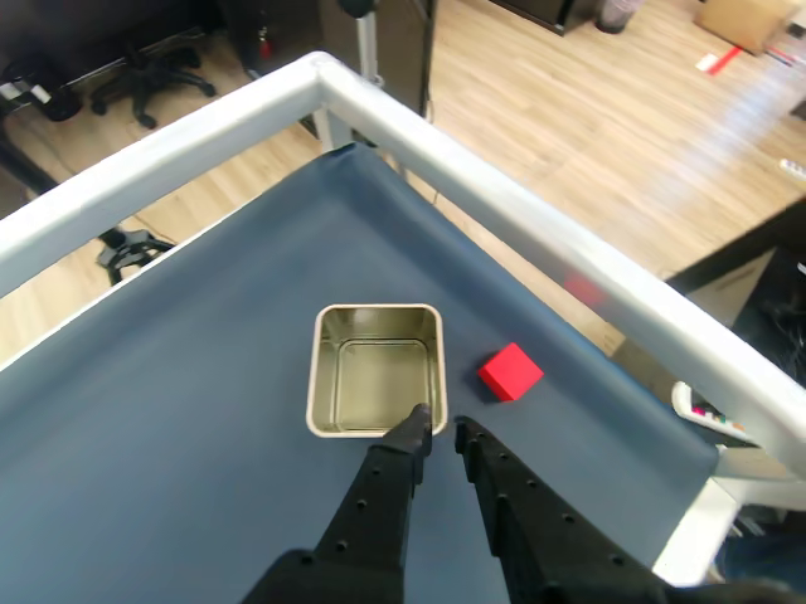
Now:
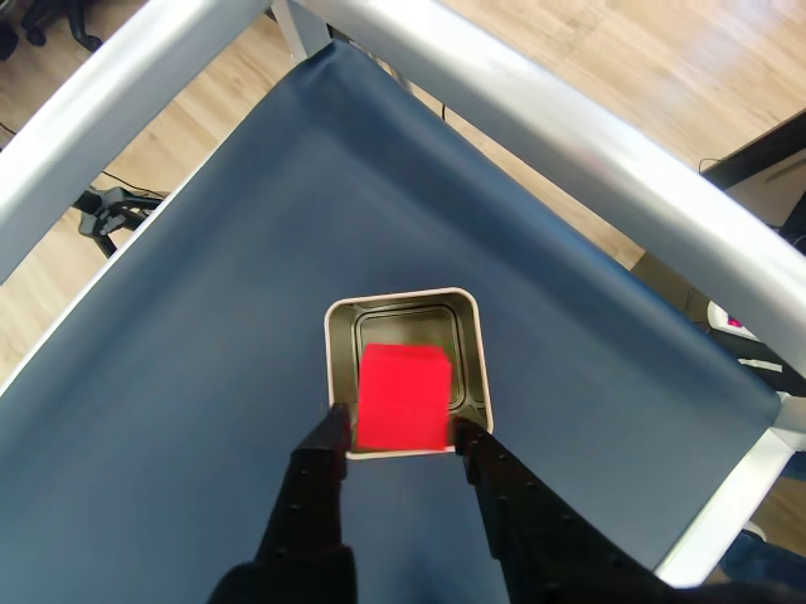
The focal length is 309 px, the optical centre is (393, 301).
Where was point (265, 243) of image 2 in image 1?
[275, 276]
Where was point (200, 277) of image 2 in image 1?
[213, 298]
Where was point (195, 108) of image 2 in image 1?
[224, 182]
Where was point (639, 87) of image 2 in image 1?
[601, 209]
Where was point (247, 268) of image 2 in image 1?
[255, 295]
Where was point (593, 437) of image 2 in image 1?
[551, 480]
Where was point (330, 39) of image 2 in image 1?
[352, 140]
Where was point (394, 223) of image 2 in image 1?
[385, 272]
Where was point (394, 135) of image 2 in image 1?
[392, 208]
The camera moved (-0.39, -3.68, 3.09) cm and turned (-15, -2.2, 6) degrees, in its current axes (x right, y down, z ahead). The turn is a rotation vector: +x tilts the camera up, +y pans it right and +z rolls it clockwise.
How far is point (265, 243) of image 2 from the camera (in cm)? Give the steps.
Same point in image 1: (275, 276)
Lens distortion: small
With the camera's turn undone = (275, 276) rotated by (15, 2.2, -6) degrees = (276, 205)
Shift in y = 205 - 243 = -38 px
Pixels from centre = 205 - 301 = -96 px
Depth = (focal length * move down - pixels from centre * move ahead) / shift = (309 * (-3.68) - (-96) * 3.09) / (-38) = (-1137.12 - (-296.64)) / (-38) = -840.48 / (-38) = 22.1 cm
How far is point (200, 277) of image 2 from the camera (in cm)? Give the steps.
Same point in image 1: (213, 298)
Lens distortion: small
With the camera's turn undone = (213, 298) rotated by (15, 2.2, -6) degrees = (220, 235)
Shift in y = 235 - 277 = -42 px
Pixels from centre = 235 - 301 = -66 px
Depth = (focal length * move down - pixels from centre * move ahead) / shift = (309 * (-3.68) - (-66) * 3.09) / (-42) = (-1137.12 - (-203.94)) / (-42) = -933.18 / (-42) = 22.2 cm
